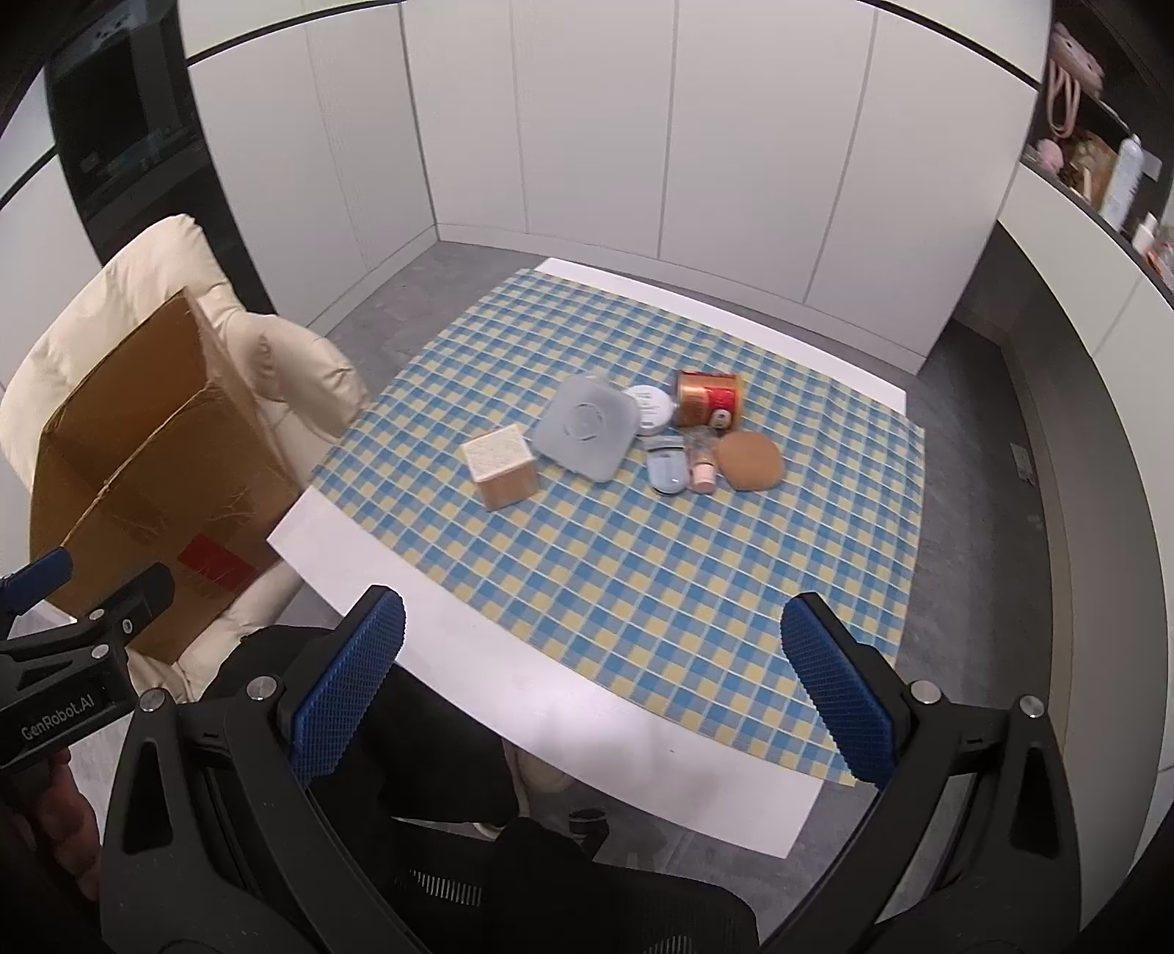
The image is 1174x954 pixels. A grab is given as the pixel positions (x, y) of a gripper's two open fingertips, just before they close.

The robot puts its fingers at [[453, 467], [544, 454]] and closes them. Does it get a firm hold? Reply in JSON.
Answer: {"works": true}

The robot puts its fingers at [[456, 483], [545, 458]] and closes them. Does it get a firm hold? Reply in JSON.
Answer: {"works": true}

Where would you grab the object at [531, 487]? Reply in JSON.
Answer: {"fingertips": [[464, 488], [539, 458]]}

